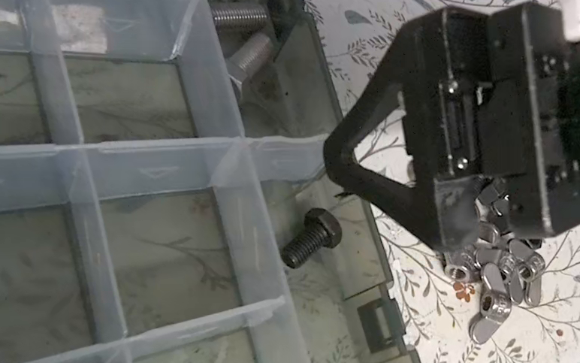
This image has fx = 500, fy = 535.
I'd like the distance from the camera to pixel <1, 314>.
25.3 cm
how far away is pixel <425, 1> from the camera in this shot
44.7 cm
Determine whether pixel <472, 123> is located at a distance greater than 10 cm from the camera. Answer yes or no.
yes
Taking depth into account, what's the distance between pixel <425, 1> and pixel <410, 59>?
31.4 cm
